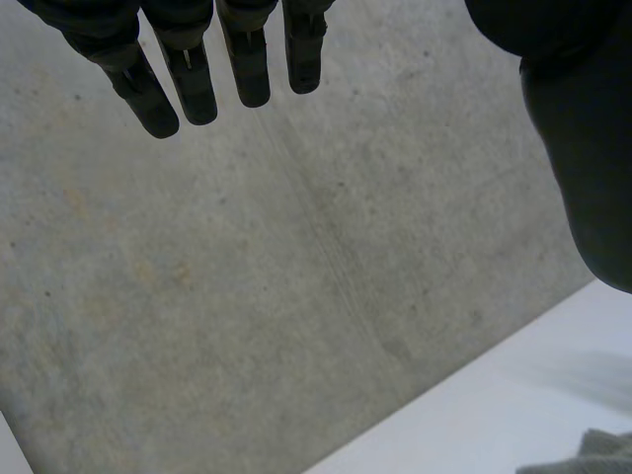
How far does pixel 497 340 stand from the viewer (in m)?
0.780

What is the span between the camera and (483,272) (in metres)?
0.786

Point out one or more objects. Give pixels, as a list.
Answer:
- towel (592, 455)

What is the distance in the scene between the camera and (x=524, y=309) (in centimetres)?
80.1

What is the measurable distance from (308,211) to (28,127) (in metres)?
0.477

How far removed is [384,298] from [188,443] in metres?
0.421

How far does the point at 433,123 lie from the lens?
78.3 centimetres

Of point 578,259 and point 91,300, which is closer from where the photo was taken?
point 91,300

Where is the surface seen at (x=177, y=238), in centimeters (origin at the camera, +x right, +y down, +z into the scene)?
(-23.7, -0.3, 65.7)

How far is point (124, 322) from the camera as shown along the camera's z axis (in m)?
0.629

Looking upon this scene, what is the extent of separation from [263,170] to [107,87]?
11.56 inches

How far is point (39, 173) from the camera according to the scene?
617 mm

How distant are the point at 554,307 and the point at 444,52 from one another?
1.911 feet

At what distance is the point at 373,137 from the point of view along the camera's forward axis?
2.466 ft

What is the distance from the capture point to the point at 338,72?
2.444 feet

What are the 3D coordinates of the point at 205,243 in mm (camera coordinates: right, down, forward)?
(-191, 5, 667)

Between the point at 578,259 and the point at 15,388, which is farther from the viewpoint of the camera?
the point at 578,259
